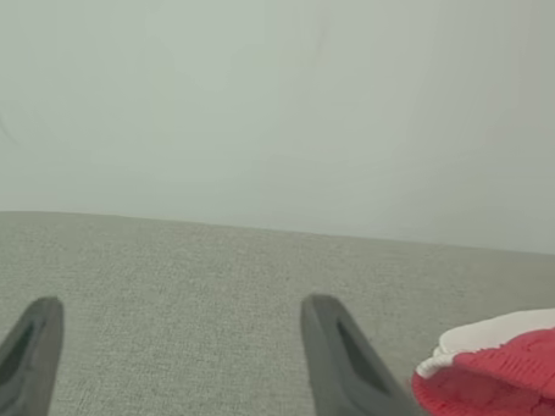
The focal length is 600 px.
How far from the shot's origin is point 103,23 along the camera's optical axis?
22.86 inches

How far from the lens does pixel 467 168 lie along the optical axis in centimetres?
63.6

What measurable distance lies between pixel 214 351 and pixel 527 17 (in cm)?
45.0

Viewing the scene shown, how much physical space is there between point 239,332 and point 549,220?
44.9 centimetres

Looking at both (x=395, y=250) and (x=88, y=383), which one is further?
(x=395, y=250)

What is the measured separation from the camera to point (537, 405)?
24.0 centimetres

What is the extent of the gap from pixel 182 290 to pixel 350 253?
0.427ft

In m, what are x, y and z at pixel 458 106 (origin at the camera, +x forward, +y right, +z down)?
(0.615, 0.167, -0.093)

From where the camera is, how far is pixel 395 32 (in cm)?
59.1

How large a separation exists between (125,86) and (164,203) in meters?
0.128

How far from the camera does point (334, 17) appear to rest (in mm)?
586

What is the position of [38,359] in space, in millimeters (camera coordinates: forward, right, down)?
(87, -37, 23)

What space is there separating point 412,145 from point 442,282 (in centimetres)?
25.6

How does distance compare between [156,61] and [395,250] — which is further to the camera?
[156,61]

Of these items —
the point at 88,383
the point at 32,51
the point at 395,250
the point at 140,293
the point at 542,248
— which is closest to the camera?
the point at 88,383

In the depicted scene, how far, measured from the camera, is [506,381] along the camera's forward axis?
9.62 inches

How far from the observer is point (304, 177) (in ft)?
2.092

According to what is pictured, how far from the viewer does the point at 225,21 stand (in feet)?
1.917

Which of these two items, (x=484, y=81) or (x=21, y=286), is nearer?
(x=21, y=286)

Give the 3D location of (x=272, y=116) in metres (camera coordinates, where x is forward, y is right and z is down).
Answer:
(0.615, -0.007, -0.090)

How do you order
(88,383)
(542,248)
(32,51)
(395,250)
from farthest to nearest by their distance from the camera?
(542,248) → (32,51) → (395,250) → (88,383)

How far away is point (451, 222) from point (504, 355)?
1.361 ft

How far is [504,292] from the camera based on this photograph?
39.3 centimetres
